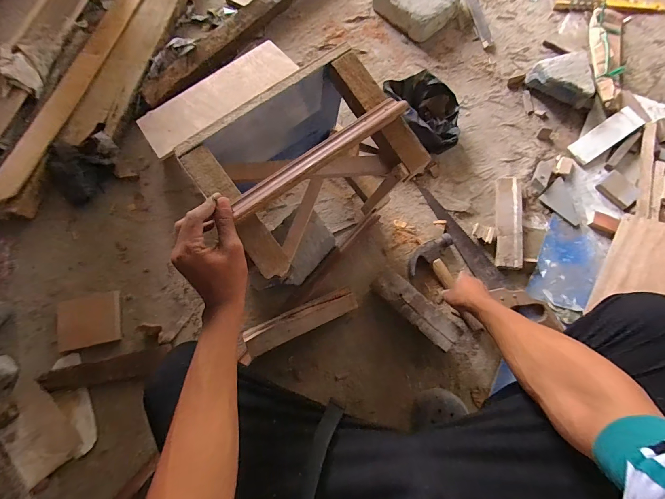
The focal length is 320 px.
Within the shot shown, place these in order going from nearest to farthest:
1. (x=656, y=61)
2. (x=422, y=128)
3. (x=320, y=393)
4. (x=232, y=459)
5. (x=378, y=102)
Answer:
(x=232, y=459) < (x=378, y=102) < (x=320, y=393) < (x=422, y=128) < (x=656, y=61)

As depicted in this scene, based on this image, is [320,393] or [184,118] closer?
[320,393]

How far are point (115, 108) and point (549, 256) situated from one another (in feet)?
3.69

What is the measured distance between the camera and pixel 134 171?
817 millimetres

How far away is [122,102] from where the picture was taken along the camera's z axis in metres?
0.84

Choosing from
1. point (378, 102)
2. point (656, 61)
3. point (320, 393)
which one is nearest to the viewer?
point (378, 102)

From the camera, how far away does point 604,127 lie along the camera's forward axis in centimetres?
75.7

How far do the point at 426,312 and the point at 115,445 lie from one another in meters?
0.70

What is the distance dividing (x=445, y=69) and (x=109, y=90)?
2.966 ft

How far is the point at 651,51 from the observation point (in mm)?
838

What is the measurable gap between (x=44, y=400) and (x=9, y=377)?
11.0 cm

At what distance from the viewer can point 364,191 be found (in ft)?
2.27

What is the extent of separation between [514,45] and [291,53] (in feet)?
2.04

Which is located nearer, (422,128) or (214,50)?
(422,128)

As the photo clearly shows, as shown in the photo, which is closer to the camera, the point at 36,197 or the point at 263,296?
the point at 263,296

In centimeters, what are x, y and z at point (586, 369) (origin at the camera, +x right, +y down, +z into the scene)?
(25.0, 11.8, 31.3)

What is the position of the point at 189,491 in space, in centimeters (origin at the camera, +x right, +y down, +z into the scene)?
(-12.7, 21.4, 28.2)

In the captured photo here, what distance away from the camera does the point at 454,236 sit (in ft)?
2.41

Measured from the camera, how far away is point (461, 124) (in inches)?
32.97

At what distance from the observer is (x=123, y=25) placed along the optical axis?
35.56 inches

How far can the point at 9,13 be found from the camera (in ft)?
3.01

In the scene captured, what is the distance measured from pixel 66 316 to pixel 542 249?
108.1cm

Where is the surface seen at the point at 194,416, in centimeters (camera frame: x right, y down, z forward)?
(-13.6, 16.4, 31.4)
